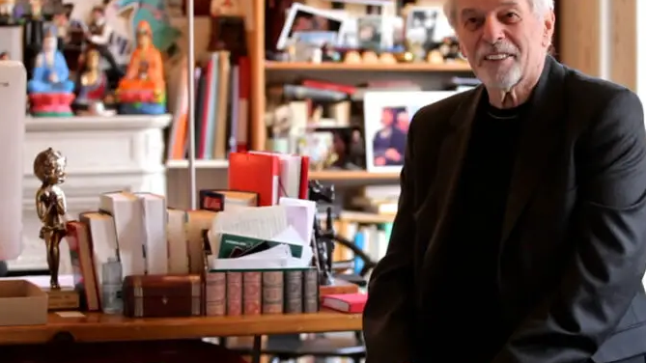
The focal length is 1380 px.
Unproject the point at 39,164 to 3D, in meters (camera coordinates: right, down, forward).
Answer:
(-0.61, -0.04, 3.00)

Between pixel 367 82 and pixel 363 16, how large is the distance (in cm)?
32

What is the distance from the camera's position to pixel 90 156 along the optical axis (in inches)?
220

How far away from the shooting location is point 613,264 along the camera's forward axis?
8.07ft

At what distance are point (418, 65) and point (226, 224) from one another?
2.87 metres

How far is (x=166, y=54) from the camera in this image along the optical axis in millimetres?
5921

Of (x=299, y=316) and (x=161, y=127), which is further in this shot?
(x=161, y=127)

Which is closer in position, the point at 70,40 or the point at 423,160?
the point at 423,160

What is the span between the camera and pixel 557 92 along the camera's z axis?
8.56ft

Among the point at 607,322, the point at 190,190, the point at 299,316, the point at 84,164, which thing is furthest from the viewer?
the point at 84,164

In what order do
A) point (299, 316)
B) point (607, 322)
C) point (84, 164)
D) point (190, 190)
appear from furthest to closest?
point (84, 164) > point (190, 190) > point (299, 316) > point (607, 322)

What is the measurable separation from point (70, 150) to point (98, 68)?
1.39 feet

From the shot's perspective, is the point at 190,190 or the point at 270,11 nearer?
the point at 190,190

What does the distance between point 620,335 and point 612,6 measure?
3076 millimetres

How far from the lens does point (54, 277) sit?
301 centimetres

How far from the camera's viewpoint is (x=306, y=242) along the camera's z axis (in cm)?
297

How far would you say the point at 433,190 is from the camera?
2.70m

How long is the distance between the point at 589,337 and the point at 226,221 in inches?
33.7

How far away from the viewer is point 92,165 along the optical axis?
18.3 ft

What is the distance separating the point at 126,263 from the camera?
9.61 feet

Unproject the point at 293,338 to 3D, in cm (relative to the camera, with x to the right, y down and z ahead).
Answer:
(-10, 52, 460)

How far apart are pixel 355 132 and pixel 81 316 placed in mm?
2951

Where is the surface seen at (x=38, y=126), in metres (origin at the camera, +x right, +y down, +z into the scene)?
(-1.13, -0.22, 5.54)
